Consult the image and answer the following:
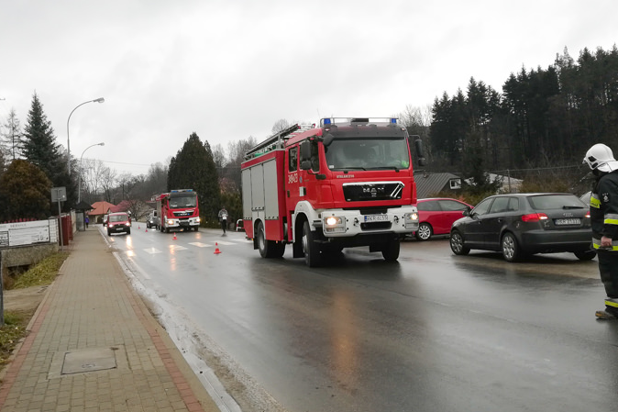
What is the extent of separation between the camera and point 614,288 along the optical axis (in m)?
6.67

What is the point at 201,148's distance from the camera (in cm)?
6713

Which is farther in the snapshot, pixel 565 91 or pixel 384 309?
pixel 565 91

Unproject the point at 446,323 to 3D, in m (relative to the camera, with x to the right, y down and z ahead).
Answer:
(1.63, 1.40, 7.10)

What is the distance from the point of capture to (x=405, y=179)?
13.3m

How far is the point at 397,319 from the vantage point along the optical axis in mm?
7489

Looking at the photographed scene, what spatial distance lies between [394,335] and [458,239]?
8415mm

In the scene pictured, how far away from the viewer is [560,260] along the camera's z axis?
12.8 metres

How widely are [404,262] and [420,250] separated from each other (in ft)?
11.5

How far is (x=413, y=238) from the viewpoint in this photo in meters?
21.1

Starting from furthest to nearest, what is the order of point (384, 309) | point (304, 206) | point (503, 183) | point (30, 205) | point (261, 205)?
point (503, 183) > point (30, 205) > point (261, 205) > point (304, 206) > point (384, 309)

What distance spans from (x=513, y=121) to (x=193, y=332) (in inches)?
3092

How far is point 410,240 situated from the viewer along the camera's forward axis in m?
20.8

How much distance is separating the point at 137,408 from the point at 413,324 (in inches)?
146

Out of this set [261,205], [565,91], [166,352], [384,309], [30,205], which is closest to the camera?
[166,352]

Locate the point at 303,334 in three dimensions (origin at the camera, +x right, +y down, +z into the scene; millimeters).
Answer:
(-60, 1520, 7046)

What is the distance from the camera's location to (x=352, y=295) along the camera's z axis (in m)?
9.66

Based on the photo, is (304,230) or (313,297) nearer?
(313,297)

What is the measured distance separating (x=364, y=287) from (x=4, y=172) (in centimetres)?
3364

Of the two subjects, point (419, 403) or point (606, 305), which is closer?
point (419, 403)

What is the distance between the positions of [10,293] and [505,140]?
7432 centimetres

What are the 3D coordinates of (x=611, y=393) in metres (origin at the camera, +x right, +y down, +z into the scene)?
(2.23, 1.38, 4.43)

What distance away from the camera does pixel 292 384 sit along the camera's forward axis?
518 centimetres
